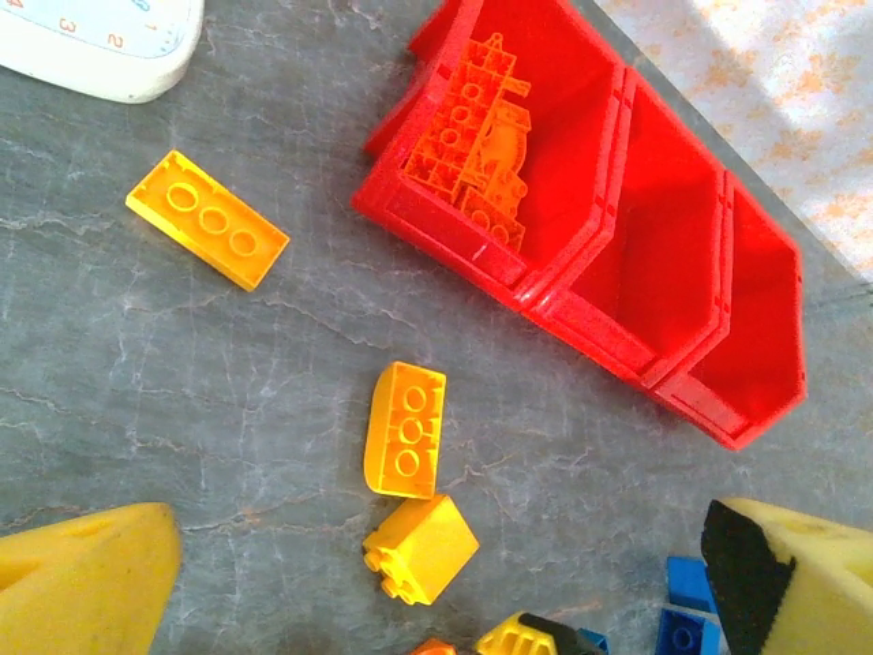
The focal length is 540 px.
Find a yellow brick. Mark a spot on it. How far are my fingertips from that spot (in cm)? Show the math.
Where the fingertips would meet: pixel (436, 527), depth ~ 9.4 cm
Yellow brick: pixel (401, 453), depth ~ 26.3 cm
Forward = object depth - fingertip depth = 26.3 - 9.4 = 16.9 cm
Right of the fingertips ~ -1.5 cm
Down from the fingertips ~ 2.6 cm
Straight-line distance = sqrt(forward**2 + right**2 + down**2) = sqrt(16.9**2 + (-1.5)**2 + 2.6**2) = 17.2 cm
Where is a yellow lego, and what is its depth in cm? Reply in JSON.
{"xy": [178, 197], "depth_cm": 23.5}
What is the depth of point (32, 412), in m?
0.200
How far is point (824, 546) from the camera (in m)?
0.071
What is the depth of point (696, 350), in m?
0.353
